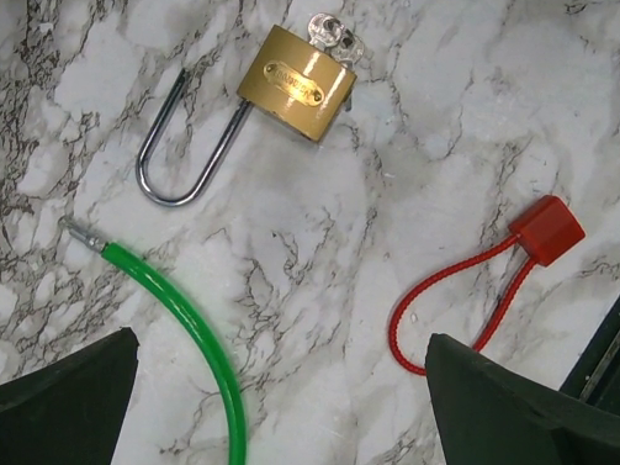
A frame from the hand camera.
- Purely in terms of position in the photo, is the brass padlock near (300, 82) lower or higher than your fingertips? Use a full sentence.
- The brass padlock near (300, 82) is higher in the photo.
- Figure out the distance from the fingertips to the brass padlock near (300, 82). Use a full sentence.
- Measured from the fingertips, the brass padlock near (300, 82) is 186 mm away.
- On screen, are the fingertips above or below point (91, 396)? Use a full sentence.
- In the image, the fingertips are above point (91, 396).
